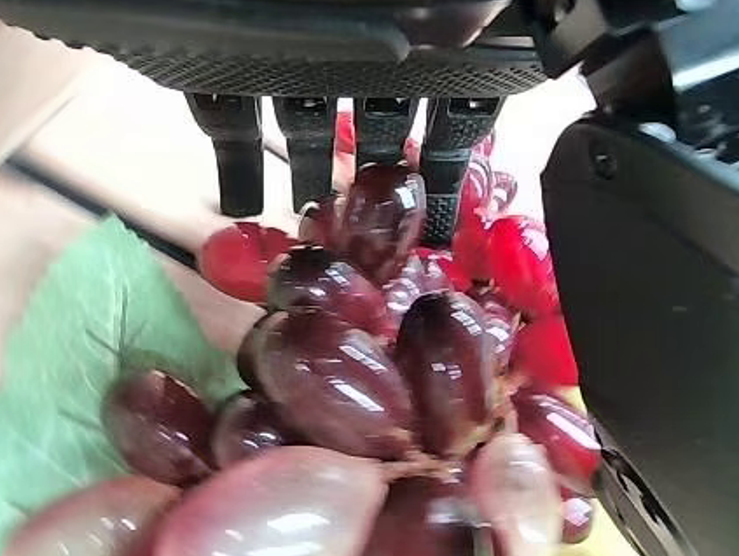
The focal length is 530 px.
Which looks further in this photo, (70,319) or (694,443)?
(70,319)

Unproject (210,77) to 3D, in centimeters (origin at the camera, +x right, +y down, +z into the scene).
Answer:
(-2.3, -3.0, 7.6)

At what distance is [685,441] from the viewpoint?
0.238ft

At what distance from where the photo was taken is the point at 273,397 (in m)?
0.084

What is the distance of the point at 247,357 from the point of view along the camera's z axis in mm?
89

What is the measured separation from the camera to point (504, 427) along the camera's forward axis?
94 millimetres

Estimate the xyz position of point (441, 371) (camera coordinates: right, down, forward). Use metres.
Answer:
(0.011, 0.014, 0.084)

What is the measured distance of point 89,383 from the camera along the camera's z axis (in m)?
0.118

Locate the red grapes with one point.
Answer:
(352, 392)

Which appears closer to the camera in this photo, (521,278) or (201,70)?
(201,70)

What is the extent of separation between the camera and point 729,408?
0.065 meters

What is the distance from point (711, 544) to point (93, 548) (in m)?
0.090

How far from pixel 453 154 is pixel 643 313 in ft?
0.209

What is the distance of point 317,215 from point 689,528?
8.7 cm

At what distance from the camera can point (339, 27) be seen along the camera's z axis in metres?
0.055

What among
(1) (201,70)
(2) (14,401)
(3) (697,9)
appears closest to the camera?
(3) (697,9)

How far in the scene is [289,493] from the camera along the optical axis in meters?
0.076
